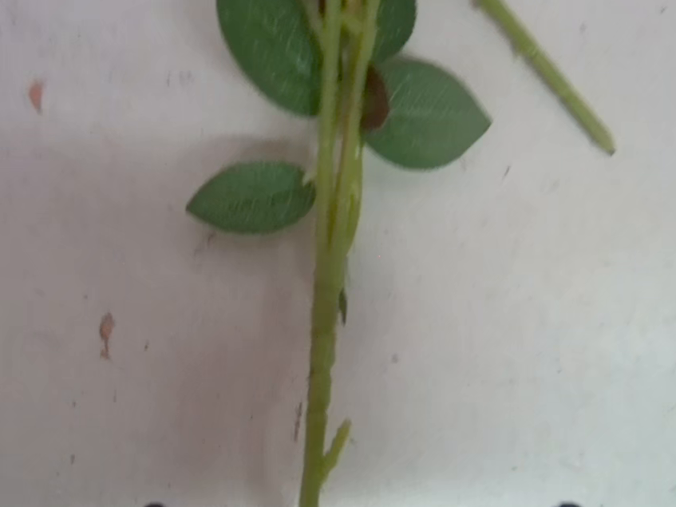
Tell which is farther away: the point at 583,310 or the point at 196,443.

The point at 583,310, I'd say.

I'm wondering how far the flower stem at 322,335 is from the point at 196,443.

I get 0.043 m.

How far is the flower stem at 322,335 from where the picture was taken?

The flower stem at 322,335 sits about 0.151 m away.

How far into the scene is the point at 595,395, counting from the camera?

Around 0.171 m.

